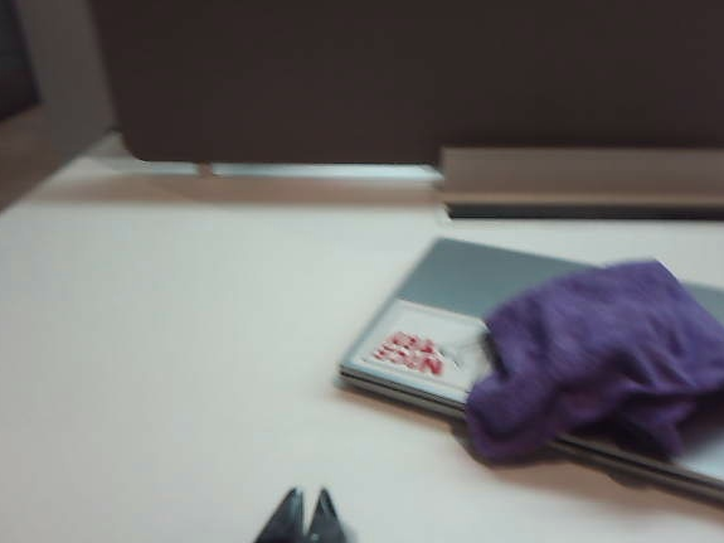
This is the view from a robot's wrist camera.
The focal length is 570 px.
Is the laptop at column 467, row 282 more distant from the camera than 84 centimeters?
no
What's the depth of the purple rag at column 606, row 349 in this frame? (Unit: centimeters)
It's about 32.4 centimeters away.
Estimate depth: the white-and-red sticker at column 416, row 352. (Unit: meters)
The depth is 0.404 meters.
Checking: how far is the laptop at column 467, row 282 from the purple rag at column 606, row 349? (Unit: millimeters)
Looks like 180 millimeters.
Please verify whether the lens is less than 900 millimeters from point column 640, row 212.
yes
